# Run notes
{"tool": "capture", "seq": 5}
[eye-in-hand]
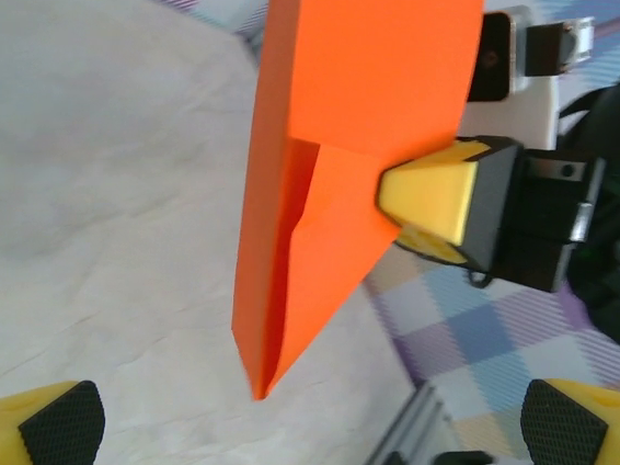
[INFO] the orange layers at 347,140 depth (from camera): 15 cm
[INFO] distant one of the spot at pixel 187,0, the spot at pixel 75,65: the spot at pixel 187,0
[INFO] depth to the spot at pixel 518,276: 21 cm
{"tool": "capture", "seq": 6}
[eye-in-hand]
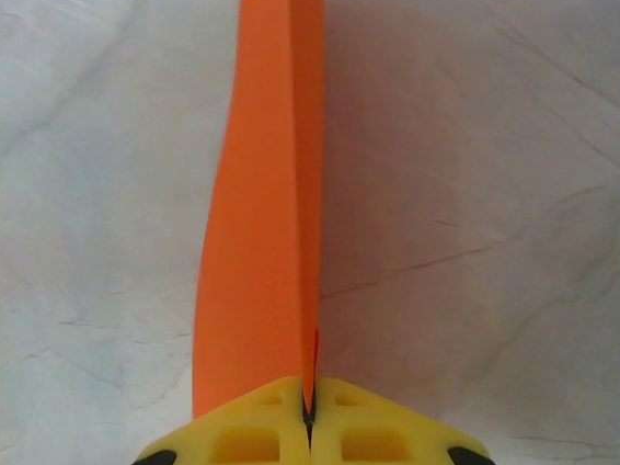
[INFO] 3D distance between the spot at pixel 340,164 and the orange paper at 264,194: 3 cm
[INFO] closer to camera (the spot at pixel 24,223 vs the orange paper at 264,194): the orange paper at 264,194
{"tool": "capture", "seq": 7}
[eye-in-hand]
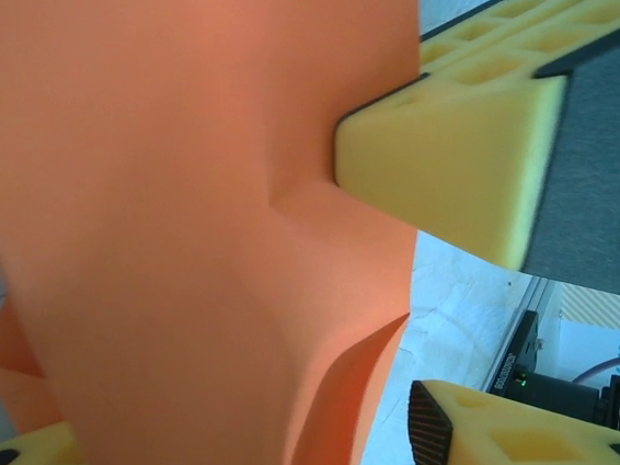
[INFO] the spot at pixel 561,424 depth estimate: 7 cm
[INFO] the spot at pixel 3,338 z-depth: 7 cm
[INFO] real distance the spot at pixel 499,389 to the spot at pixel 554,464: 31 cm
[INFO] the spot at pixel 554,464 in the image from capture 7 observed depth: 6 cm
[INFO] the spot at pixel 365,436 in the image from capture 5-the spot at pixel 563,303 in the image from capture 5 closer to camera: the spot at pixel 365,436 in the image from capture 5
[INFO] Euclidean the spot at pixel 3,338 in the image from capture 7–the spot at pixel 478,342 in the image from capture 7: 28 cm
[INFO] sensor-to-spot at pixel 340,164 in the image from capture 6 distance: 13 cm
